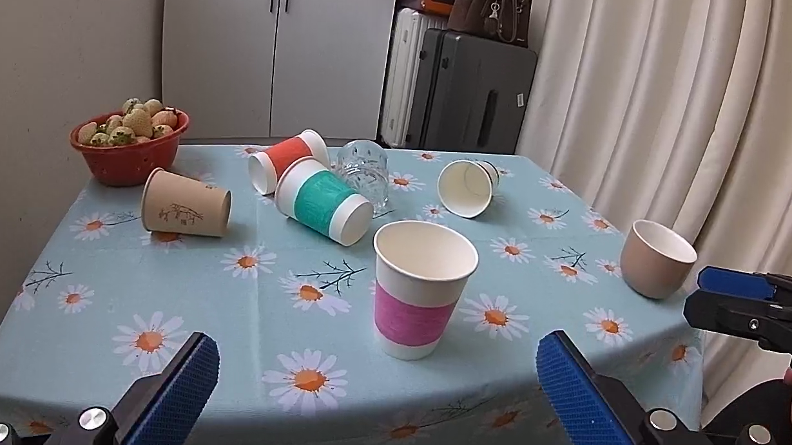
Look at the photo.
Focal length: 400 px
<question>The pink-banded paper cup at (426, 264) length? Use a full sentence.</question>
<answer>Lengthwise, the pink-banded paper cup at (426, 264) comes in at around 0.103m.</answer>
<question>I need the width of the pink-banded paper cup at (426, 264). Use a full sentence.</question>
<answer>The true width of the pink-banded paper cup at (426, 264) is 0.061m.</answer>
<question>In this image, which is closer: the pink-banded paper cup at (426, 264) or the beige ceramic cup at (659, 258)? Use a full sentence.</question>
<answer>Between the pink-banded paper cup at (426, 264) and the beige ceramic cup at (659, 258), the one that comes first in depth is the pink-banded paper cup.</answer>
<question>Work out how far the brown paper cup at (176, 203) is from the camera's viewpoint. Use a full sentence.</question>
<answer>The brown paper cup at (176, 203) appears at a camera distance of 0.365m.</answer>
